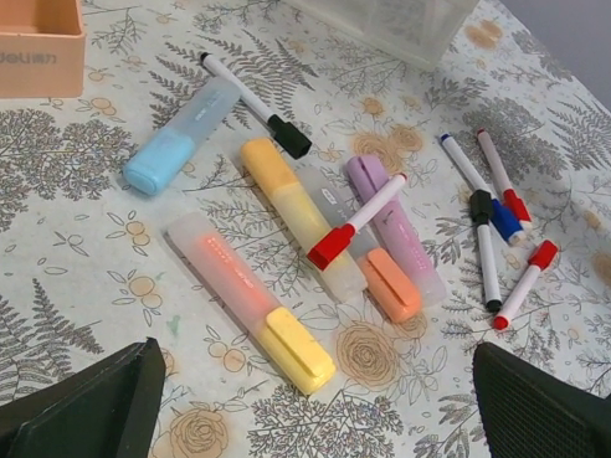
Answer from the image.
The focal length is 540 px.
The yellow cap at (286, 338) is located 12 cm from the end effector's fingertips.
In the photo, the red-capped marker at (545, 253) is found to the right of the gripper.
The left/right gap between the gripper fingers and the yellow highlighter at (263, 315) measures 3 cm to the left.
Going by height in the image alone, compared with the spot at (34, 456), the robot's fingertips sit higher.
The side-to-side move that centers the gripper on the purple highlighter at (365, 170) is 3 cm to the right.
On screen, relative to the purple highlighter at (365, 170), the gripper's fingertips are lower.
